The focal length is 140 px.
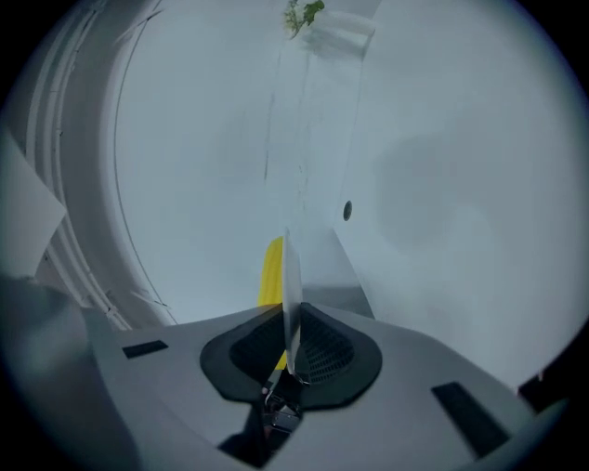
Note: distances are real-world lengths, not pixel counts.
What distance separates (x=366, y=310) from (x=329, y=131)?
3.617 feet

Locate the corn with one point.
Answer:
(270, 272)

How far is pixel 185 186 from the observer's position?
558 millimetres

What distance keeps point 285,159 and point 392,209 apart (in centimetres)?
42.4

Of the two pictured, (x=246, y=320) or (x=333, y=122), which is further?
(x=333, y=122)

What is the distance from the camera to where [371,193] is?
312mm

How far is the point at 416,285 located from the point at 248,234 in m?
0.638

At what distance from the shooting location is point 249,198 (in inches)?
22.63

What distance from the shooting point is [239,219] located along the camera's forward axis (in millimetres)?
621

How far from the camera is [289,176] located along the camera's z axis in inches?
20.73

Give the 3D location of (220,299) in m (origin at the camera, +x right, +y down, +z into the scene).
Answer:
(-0.539, 0.470, 0.905)

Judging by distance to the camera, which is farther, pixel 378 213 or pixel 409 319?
pixel 378 213

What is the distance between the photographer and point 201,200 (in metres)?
0.587

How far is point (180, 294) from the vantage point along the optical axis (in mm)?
945

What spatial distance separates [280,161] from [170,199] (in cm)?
61.5

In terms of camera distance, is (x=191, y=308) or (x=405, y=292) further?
(x=191, y=308)

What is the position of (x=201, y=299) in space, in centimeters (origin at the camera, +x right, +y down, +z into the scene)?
(-74.0, 51.0, 93.6)

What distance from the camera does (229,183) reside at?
21.65 inches
